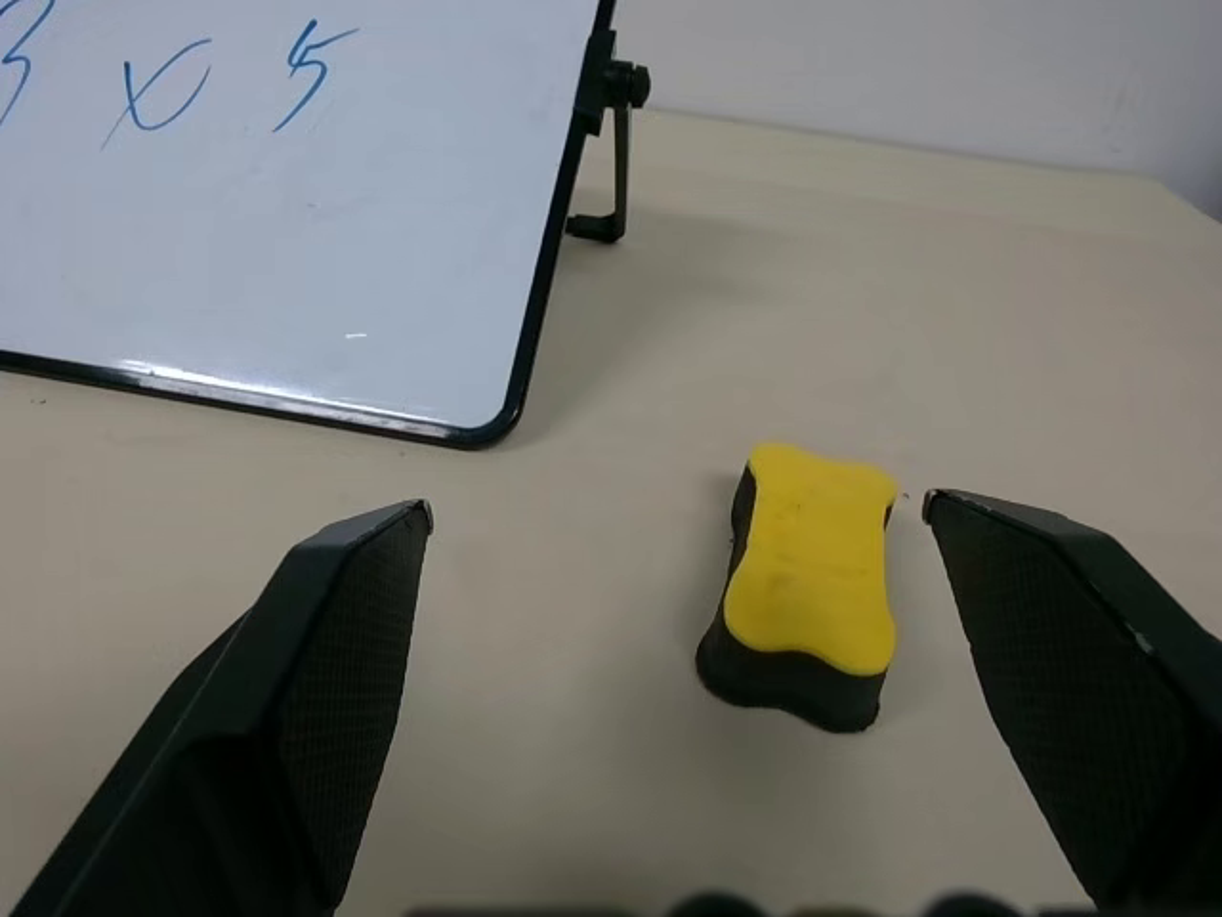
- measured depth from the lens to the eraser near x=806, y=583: 176 mm.
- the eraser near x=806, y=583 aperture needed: 38 mm.
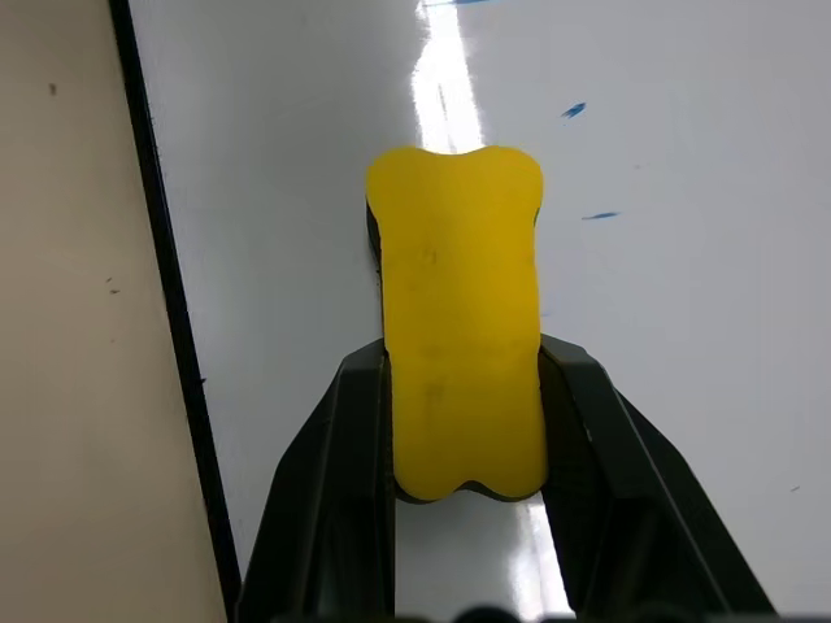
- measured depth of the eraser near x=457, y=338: 89 mm.
